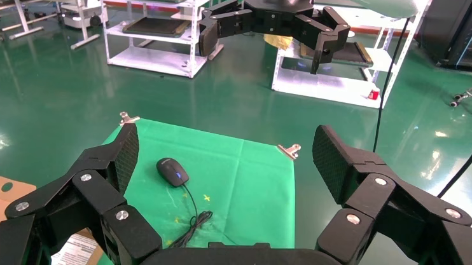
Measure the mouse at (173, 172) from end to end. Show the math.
True size ≈ 9.2 cm
Edges: (160, 159), (184, 183)
Size in the image = sqrt((184 - 160)^2 + (183 - 159)^2) = 34 px
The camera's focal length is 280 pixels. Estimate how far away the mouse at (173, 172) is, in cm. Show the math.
Distance = focal length * true size / size in the image = 280 * 9.2 / 34 = 75.8 cm
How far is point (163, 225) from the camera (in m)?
0.633
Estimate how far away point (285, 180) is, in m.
0.780
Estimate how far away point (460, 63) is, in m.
2.923
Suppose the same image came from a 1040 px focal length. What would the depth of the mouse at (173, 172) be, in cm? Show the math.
Distance = focal length * true size / size in the image = 1040 * 9.2 / 34 = 281.4 cm
